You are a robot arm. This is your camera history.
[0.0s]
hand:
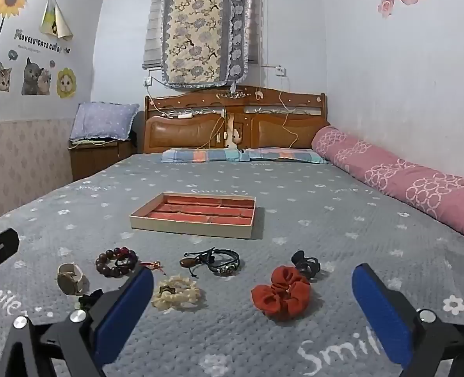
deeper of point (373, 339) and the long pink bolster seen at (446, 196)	the long pink bolster seen at (446, 196)
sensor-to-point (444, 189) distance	595 millimeters
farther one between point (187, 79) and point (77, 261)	point (187, 79)
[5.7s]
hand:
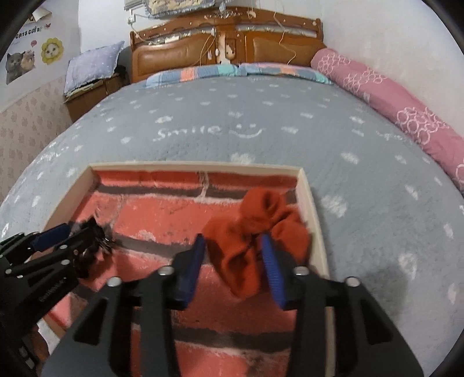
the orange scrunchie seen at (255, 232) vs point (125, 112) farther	point (125, 112)
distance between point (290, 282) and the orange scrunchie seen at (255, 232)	66 millimeters
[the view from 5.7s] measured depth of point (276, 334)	106 millimeters
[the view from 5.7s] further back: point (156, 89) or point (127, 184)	point (156, 89)
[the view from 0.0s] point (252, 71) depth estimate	2173 millimeters
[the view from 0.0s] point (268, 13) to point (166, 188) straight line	2171 millimeters
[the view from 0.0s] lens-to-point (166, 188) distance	1048 millimeters
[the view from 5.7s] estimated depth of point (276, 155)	288 millimeters
